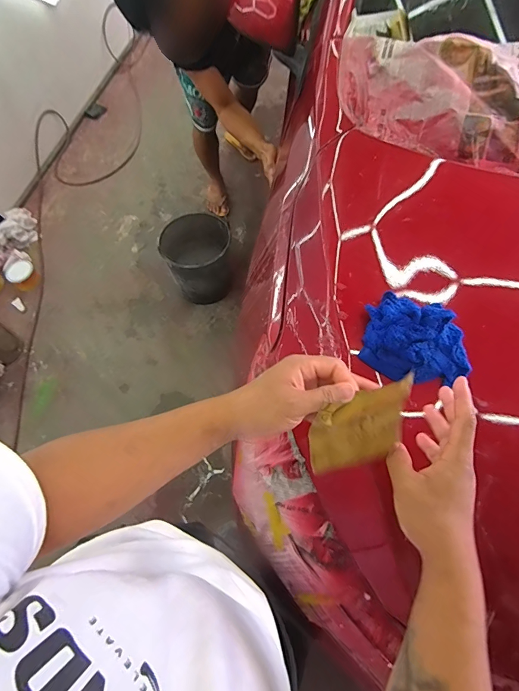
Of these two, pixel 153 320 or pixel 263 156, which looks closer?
pixel 263 156

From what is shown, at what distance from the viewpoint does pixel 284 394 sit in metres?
0.364

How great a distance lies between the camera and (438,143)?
641 millimetres

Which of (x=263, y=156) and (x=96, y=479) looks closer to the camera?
(x=96, y=479)

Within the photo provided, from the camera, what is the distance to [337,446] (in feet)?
1.427

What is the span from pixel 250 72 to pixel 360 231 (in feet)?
4.803

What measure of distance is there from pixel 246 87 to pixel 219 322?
1089 millimetres

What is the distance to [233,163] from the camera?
2.175m

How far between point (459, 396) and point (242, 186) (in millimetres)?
2057

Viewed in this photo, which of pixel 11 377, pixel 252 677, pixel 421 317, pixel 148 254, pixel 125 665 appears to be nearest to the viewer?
pixel 125 665

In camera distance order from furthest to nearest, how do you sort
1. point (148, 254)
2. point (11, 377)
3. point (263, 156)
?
1. point (148, 254)
2. point (11, 377)
3. point (263, 156)

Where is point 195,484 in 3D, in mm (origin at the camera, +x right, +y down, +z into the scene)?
(-231, 503, 1357)

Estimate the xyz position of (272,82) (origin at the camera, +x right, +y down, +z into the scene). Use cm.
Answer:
(8.4, -166.2, 237.5)

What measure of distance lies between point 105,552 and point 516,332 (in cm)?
65.0

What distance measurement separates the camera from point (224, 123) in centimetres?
126.6

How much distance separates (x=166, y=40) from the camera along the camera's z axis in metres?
1.028

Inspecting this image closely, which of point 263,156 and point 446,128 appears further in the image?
point 263,156

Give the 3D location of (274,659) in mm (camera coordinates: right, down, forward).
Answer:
(16, 336, 402)

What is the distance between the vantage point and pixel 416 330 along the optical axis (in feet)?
1.671

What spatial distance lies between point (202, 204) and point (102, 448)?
1.909 meters

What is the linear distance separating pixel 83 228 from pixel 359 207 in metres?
1.814

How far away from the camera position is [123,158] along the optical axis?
225.3cm

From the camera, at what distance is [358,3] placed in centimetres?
71.6
